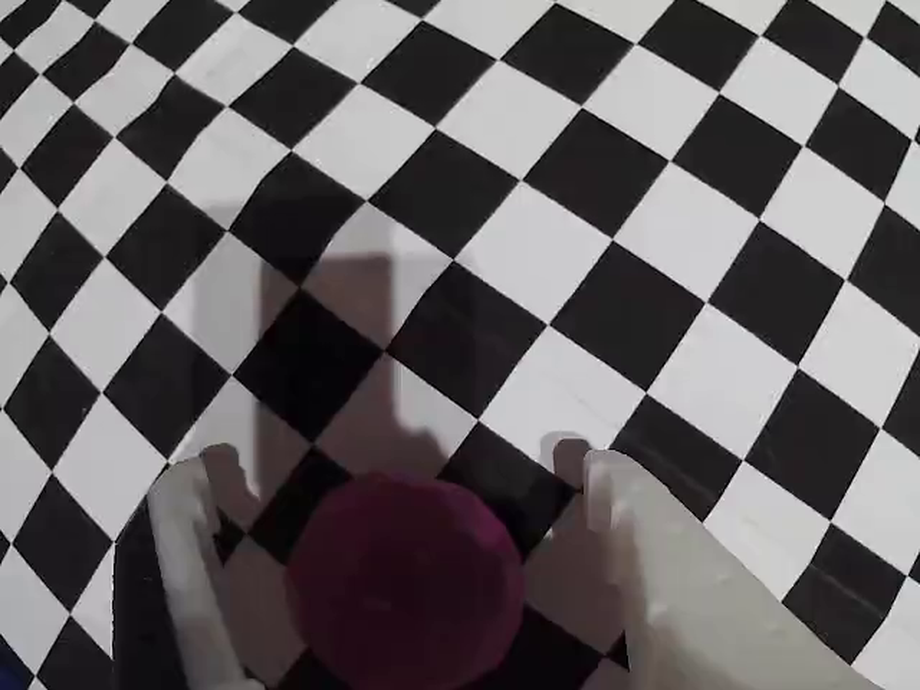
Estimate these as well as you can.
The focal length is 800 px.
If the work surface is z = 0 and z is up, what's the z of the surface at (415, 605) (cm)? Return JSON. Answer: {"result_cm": 2.6}
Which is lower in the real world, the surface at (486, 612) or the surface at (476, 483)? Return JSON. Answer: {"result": "surface at (476, 483)"}
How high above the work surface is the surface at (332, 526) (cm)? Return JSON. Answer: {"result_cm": 2.6}
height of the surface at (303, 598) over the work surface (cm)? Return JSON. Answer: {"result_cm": 2.5}
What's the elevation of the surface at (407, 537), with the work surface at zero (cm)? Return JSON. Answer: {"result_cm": 2.6}
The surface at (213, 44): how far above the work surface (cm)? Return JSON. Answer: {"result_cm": 0.0}
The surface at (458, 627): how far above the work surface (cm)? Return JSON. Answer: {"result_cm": 2.5}
